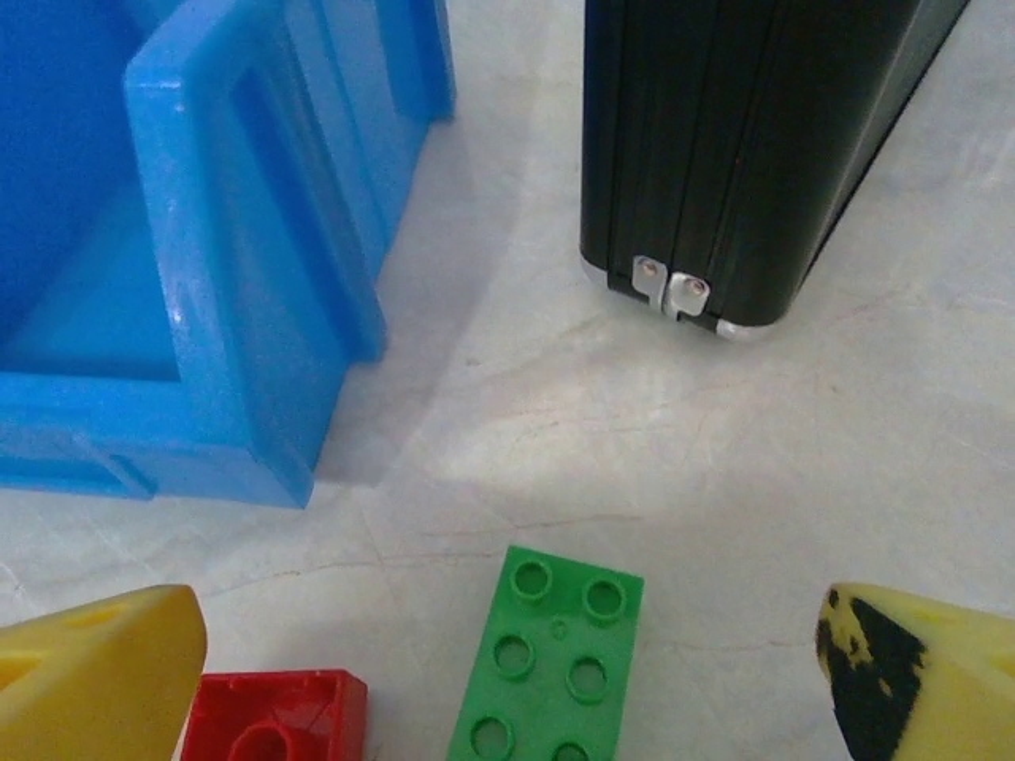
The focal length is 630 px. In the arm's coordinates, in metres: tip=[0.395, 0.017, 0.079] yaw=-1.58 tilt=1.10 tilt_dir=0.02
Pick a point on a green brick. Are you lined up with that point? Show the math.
Green brick: pixel (547, 657)
Spot straight below the gripper: (524, 677)
Error right in the image ≈ 0.005 m
Error up in the image ≈ 0.004 m
Image right, in the arm's axes = (cos(yaw), sin(yaw)) = (cos(-1.58), sin(-1.58)) = (-0.009, -1.000)
Image up, in the arm's axes = (-sin(yaw), cos(yaw)) = (1.000, -0.009)
Move = error right × image right + error up × image up = 0.005 × (-0.009, -1.000) + 0.004 × (1.000, -0.009) = (0.004, -0.005) m
New position = tip + move = (0.395, 0.017) + (0.004, -0.005) = (0.399, 0.012) m
Length of the move = √(0.004² + (-0.005)²) = 0.006 m
Lined up (within 0.02 m)? 0.006 < 0.02, so yes
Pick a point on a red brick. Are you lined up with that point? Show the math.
Red brick: pixel (271, 715)
Spot straight below the gripper: (524, 677)
Error right in the image ≈ -0.056 m
Error up in the image ≈ -0.005 m
Image right, in the arm's axes = (cos(yaw), sin(yaw)) = (cos(-1.58), sin(-1.58)) = (-0.009, -1.000)
Image up, in the arm's axes = (-sin(yaw), cos(yaw)) = (1.000, -0.009)
Move = error right × image right + error up × image up = -0.056 × (-0.009, -1.000) + (-0.005) × (1.000, -0.009) = (-0.004, 0.056) m
New position = tip + move = (0.395, 0.017) + (-0.004, 0.056) = (0.391, 0.073) m
Length of the move = √((-0.004)² + 0.056²) = 0.056 m
Lined up (within 0.02 m)? 0.056 ≥ 0.02, so no
